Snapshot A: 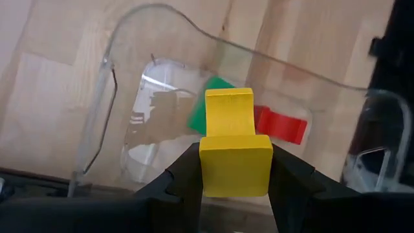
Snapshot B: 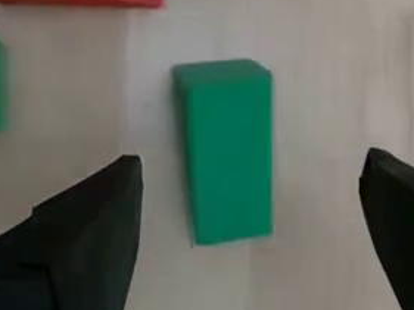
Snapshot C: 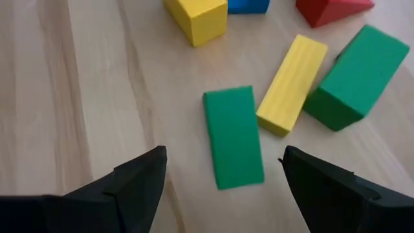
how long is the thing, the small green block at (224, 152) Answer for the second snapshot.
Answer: It measures roughly 6.4 centimetres.
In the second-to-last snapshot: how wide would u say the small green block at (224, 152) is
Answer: It measures about 3.0 centimetres.
